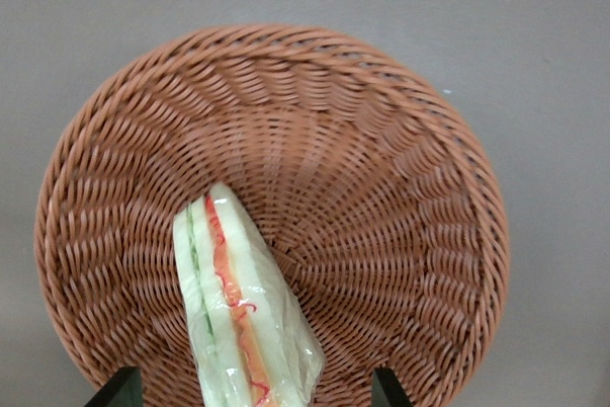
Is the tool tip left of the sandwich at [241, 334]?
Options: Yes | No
No
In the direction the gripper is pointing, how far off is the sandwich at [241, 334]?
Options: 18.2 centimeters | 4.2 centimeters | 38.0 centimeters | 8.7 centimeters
4.2 centimeters
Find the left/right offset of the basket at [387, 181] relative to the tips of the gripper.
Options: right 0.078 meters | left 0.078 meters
right 0.078 meters
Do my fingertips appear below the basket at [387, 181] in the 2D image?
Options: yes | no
yes
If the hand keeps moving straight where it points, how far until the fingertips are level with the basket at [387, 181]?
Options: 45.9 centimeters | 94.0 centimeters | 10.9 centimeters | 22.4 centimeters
10.9 centimeters
